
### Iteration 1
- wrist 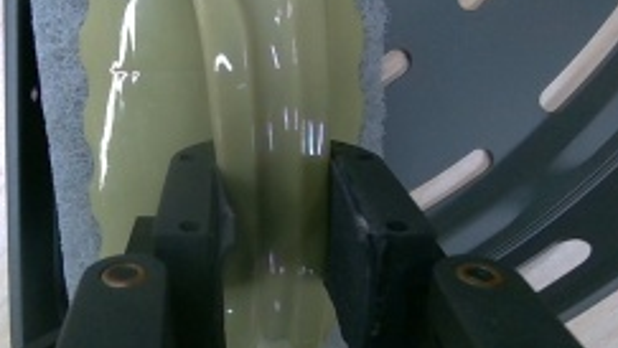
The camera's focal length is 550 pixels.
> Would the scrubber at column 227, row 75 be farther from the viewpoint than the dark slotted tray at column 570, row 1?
No
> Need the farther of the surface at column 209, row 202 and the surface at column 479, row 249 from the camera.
The surface at column 479, row 249
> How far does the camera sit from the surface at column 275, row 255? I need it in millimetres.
97mm

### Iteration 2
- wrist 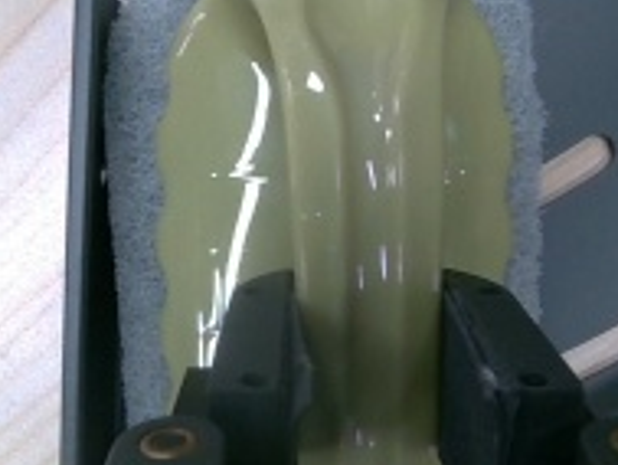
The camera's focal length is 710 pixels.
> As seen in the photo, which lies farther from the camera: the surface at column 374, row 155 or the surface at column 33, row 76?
The surface at column 33, row 76
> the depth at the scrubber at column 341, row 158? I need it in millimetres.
92mm
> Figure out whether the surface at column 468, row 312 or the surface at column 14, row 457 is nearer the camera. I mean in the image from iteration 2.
The surface at column 468, row 312
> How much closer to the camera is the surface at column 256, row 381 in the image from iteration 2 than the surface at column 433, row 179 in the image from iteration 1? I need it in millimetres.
104mm
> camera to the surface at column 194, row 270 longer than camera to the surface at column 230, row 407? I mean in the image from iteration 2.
Yes
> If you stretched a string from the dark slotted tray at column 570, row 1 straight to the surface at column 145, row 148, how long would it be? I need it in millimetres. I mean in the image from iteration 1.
138mm
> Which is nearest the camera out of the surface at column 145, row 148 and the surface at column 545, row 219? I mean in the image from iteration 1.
The surface at column 145, row 148
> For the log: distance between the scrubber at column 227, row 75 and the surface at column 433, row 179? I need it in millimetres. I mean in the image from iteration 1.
106mm
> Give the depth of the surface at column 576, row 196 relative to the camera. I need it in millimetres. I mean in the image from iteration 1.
187mm
